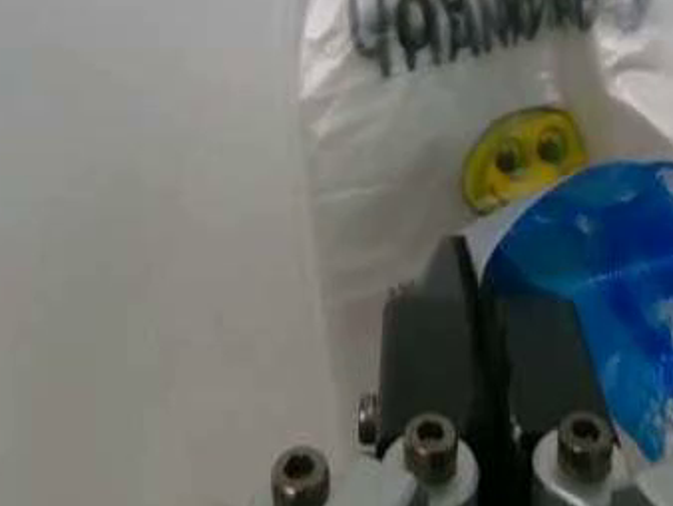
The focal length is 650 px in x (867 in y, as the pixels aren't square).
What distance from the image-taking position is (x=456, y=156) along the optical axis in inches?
17.16

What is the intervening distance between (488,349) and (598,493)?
32 mm

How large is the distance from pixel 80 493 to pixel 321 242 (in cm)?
20.0

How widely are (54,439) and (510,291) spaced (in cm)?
38.1

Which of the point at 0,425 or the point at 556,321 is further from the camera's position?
the point at 0,425

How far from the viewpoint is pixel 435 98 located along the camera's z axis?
0.43 meters

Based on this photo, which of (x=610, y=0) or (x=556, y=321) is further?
(x=610, y=0)

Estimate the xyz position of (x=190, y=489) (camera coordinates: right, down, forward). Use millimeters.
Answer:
(-98, 121, 453)

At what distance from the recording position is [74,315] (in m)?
0.42

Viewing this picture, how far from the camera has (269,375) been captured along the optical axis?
17.82 inches

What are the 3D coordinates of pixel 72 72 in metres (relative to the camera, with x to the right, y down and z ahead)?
(-0.154, -0.080, 0.404)

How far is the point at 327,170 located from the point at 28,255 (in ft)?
0.61

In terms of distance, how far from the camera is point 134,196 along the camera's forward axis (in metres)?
0.42

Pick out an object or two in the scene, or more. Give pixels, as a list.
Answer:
- blue film [644,289]

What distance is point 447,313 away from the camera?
0.12 metres

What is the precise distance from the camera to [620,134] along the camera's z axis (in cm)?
38.9

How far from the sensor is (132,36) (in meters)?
0.41
